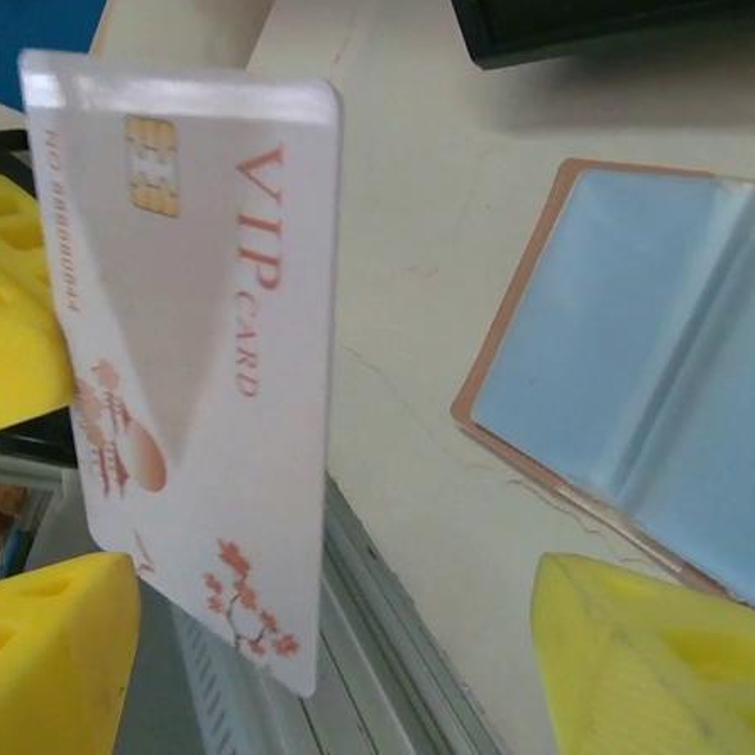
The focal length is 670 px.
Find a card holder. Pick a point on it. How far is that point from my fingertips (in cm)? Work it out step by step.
Where the fingertips would meet: pixel (336, 586), depth ≈ 9.4 cm
Card holder: pixel (677, 347), depth ≈ 18.3 cm
Forward = object depth − fingertip depth = 18.3 − 9.4 = 8.9 cm
Right of the fingertips ≈ 9.6 cm
Down from the fingertips ≈ -3.4 cm
Straight-line distance = √(forward² + right² + down²) = √(8.9² + 9.6² + (-3.4)²) = 13.5 cm
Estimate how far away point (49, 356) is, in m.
0.105
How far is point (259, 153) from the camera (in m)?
0.068
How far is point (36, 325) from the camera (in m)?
0.103
